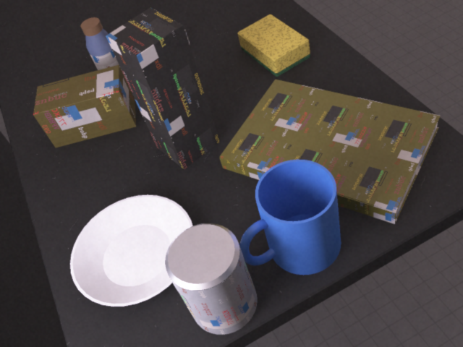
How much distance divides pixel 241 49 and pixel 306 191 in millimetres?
363

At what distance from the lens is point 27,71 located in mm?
966

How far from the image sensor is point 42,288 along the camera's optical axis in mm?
1604

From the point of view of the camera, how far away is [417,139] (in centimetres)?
64.8

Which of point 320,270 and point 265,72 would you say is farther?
point 265,72

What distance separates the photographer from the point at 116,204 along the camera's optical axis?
2.236 feet

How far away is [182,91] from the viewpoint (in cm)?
65.1

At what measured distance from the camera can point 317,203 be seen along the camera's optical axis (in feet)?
1.992

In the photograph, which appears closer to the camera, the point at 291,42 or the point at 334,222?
the point at 334,222

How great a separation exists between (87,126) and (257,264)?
14.53 inches

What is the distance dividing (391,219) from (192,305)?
0.250m

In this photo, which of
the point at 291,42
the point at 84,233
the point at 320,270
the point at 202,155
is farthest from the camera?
the point at 291,42

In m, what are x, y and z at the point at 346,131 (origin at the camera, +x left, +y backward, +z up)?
(-0.149, -0.681, 0.055)

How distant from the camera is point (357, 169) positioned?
25.09 inches

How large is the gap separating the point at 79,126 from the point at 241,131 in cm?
25.1

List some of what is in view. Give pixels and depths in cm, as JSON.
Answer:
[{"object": "can", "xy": [212, 277], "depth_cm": 48.1}, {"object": "mug", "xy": [296, 202], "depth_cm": 61.6}]

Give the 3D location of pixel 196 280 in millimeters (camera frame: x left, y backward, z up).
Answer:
(32, -483, -99)

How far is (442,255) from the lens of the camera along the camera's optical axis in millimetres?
1565
